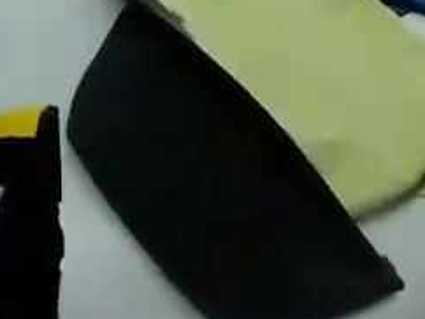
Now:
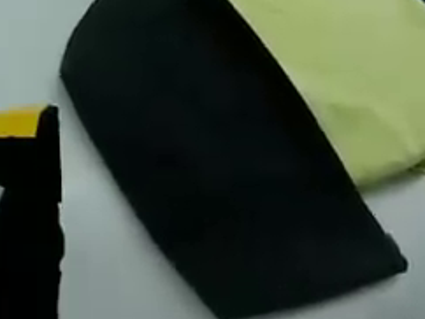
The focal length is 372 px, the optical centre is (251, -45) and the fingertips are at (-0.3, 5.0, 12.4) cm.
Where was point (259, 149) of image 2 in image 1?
[253, 189]
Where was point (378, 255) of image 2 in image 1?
[375, 277]
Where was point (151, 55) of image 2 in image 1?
[145, 108]
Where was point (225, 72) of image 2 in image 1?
[214, 120]
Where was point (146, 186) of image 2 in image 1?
[152, 225]
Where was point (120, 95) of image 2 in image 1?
[119, 145]
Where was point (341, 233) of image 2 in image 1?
[338, 260]
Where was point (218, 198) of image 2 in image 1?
[219, 234]
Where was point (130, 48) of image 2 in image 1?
[125, 102]
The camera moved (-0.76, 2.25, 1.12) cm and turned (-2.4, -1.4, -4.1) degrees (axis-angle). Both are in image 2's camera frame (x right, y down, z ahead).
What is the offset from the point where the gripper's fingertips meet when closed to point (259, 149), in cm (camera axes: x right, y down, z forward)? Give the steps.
Same point in image 1: (253, 189)
Lens distortion: too large to triangulate
Depth ≈ 16.3 cm
Right of the camera ≈ 0.4 cm
Down from the camera ≈ 9.5 cm
Offset = (right, down, depth) − fingertips = (0.4, 9.5, 16.3) − (-0.3, 5.0, 12.4) = (0.7, 4.5, 3.9) cm
Between the fingers? no
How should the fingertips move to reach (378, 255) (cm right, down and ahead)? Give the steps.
Same point in image 1: (375, 277)
Lens distortion: too large to triangulate
Depth ≈ 12.5 cm
Right of the camera ≈ 6.1 cm
Down from the camera ≈ 14.4 cm
Offset = (right, down, depth) − fingertips = (6.1, 14.4, 12.5) − (-0.3, 5.0, 12.4) = (6.4, 9.4, 0.1) cm
Between the fingers? no
